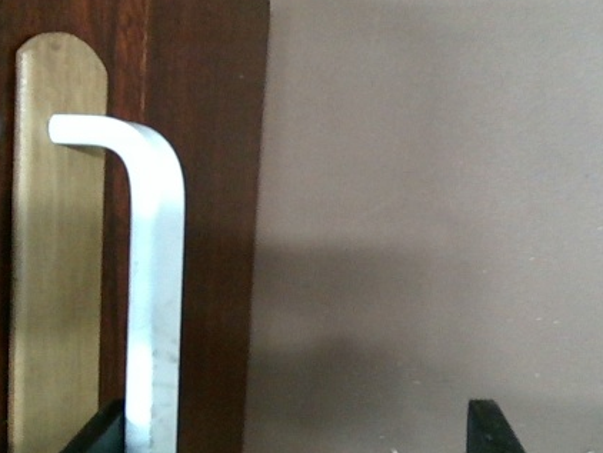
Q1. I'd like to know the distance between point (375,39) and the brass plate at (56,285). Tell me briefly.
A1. A straight line from point (375,39) to the brass plate at (56,285) would be 18.2cm long.

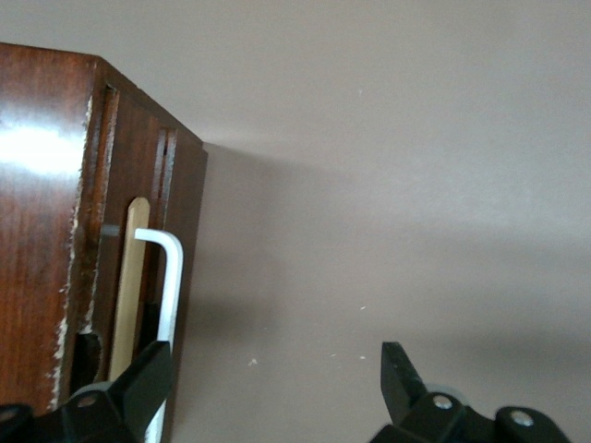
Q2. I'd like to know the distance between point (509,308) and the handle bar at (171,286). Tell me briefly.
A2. A straight line from point (509,308) to the handle bar at (171,286) would be 35.8cm long.

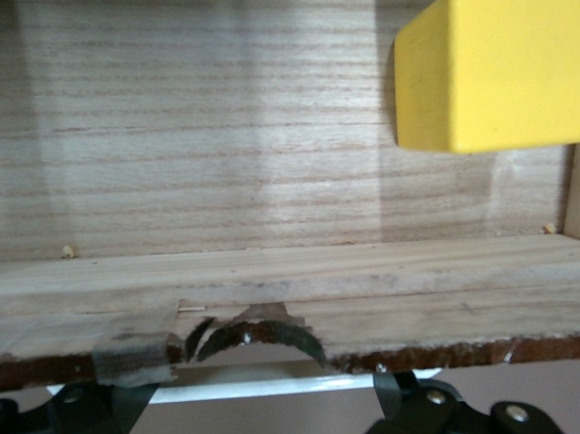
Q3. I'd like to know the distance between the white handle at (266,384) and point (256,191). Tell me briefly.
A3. A straight line from the white handle at (266,384) to point (256,191) would be 8.4cm long.

